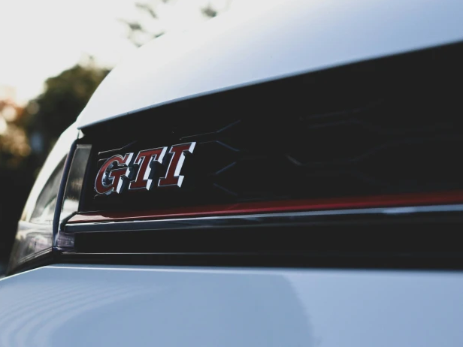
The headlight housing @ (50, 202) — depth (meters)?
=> 1.132 meters
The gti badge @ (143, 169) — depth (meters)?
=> 1.014 meters
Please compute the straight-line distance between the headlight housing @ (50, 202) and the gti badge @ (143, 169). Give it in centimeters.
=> 15.7 centimeters
